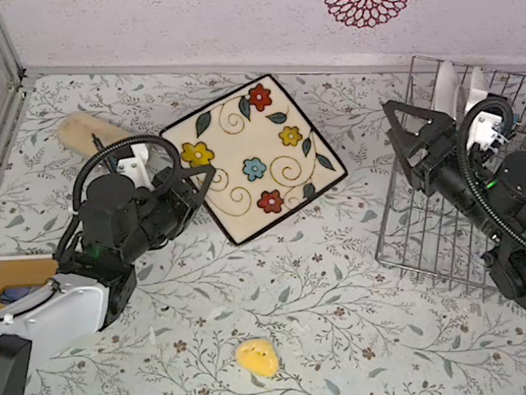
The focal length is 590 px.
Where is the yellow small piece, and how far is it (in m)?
(257, 355), 0.843 m
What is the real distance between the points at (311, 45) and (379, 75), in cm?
15.6
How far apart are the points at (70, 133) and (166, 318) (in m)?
0.393
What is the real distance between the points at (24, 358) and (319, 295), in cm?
54.6
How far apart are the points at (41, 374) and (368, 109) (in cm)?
73.6
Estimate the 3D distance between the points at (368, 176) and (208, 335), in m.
0.399
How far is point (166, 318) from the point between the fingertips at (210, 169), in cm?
24.5
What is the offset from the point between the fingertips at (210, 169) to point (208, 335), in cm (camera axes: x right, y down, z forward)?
-0.5, 25.2, 2.4
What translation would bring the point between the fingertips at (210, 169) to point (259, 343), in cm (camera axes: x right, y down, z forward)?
7.2, 25.3, -0.5
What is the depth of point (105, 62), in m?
1.266
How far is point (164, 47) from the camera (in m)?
1.227
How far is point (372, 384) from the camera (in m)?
0.848
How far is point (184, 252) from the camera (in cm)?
97.7
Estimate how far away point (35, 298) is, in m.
0.565
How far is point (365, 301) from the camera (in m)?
0.921
